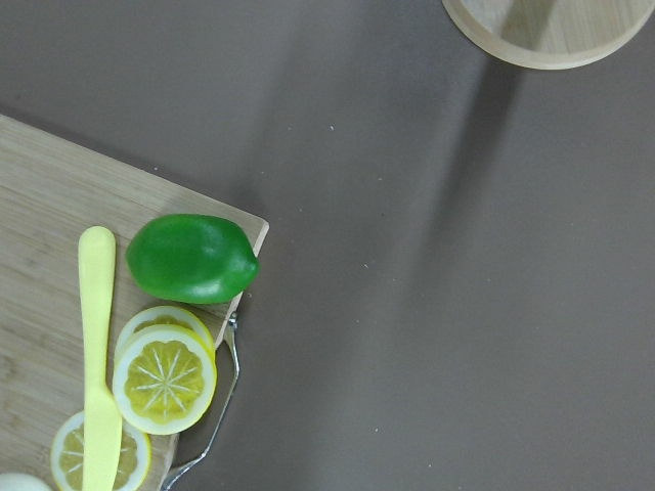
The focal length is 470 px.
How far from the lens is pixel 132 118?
1.018ft

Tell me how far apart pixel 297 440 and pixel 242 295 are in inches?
3.83

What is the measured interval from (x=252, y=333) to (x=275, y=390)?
38 mm

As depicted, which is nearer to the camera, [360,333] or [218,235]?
[218,235]

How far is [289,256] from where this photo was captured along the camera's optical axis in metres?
0.303

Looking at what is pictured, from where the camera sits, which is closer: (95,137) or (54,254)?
(54,254)

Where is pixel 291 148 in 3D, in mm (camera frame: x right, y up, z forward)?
(-24, 62, 307)

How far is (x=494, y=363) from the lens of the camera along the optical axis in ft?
0.973

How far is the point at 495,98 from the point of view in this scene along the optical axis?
1.005 ft

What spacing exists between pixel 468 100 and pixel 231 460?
0.900ft

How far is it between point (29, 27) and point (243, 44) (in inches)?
5.73

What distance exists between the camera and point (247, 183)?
0.306 m

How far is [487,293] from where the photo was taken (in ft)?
0.982

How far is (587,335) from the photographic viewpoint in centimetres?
29.6

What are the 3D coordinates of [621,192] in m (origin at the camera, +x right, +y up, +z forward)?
(0.187, 0.033, 0.301)

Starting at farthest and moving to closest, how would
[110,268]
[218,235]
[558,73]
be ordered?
[558,73] > [110,268] > [218,235]

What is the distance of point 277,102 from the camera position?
30.9 cm

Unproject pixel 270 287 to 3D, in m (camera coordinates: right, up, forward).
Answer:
(-0.037, -0.028, 0.302)

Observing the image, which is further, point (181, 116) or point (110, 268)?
point (181, 116)

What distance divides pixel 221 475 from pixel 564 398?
0.719ft

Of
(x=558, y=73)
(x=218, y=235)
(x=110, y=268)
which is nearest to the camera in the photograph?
(x=218, y=235)

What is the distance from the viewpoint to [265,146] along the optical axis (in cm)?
30.7

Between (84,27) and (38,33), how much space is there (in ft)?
0.104
